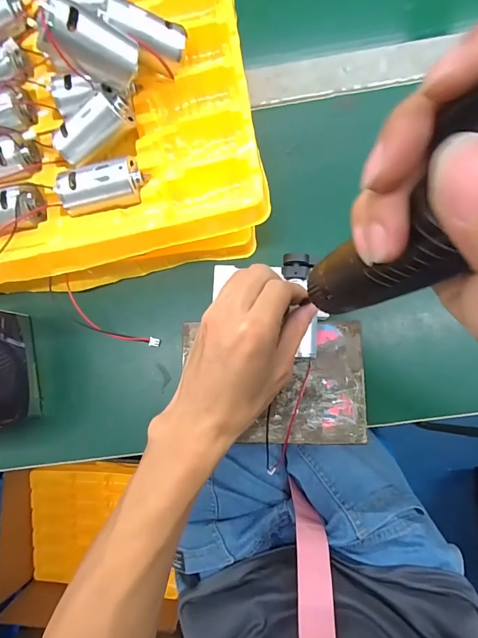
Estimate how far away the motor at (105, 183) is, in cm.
28.7
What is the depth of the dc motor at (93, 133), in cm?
28.8
